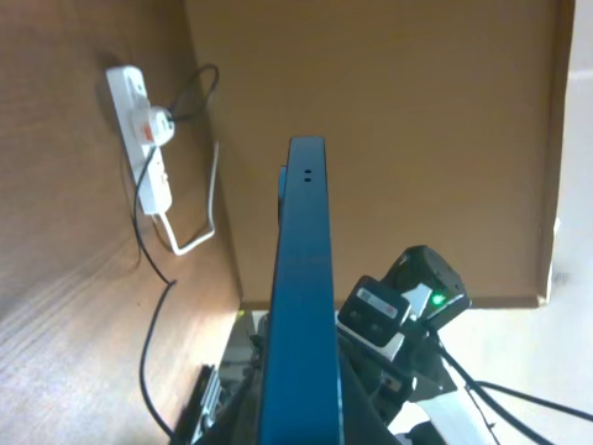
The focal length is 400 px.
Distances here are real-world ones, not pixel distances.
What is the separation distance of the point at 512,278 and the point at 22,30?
3.388 ft

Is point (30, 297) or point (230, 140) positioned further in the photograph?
point (230, 140)

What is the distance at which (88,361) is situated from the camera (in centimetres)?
44.5

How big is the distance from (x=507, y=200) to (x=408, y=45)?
0.41 meters

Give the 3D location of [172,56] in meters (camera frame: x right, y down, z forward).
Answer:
(-0.235, -0.316, 0.768)

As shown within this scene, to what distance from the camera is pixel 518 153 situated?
0.87 metres

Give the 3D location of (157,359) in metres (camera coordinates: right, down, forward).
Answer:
(-0.206, 0.203, 0.602)

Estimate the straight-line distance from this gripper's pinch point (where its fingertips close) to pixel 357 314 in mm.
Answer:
205

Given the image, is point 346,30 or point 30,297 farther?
point 346,30

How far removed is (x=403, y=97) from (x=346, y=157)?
0.18 meters

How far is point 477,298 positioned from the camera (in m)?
0.99

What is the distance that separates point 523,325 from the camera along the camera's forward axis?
9.274 feet

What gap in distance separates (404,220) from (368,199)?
101 mm

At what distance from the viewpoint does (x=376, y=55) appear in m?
0.85

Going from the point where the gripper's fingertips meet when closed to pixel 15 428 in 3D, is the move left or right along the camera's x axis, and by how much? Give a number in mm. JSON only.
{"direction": "left", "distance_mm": 240}

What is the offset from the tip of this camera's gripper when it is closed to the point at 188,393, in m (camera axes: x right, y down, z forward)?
(-0.188, 0.261, 0.600)

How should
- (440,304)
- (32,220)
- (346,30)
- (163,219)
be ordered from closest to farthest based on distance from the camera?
(440,304) → (32,220) → (163,219) → (346,30)

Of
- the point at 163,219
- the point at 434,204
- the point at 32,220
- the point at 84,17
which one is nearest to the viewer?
the point at 32,220

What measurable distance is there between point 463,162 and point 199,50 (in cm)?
64.5

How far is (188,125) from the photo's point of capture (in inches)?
32.25

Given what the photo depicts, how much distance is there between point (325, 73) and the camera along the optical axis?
87.3 cm

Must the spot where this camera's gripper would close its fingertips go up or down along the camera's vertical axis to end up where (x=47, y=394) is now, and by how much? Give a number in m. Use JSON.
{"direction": "down", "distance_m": 0.128}

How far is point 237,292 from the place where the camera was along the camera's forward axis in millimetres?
1064

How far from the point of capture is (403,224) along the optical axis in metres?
0.96

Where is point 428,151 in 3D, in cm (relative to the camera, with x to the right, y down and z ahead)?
(29.7, -16.0, 89.4)

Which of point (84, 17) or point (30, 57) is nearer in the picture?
point (30, 57)

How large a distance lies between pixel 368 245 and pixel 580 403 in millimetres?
3055
